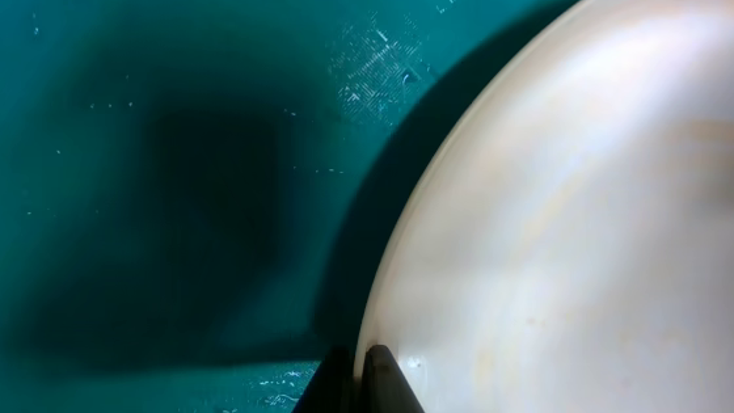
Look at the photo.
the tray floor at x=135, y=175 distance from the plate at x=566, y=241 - 0.100 m.
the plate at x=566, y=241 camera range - 0.106 m.
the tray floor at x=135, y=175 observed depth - 0.085 m.
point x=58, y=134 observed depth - 0.081 m.
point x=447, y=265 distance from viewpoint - 0.101 m.
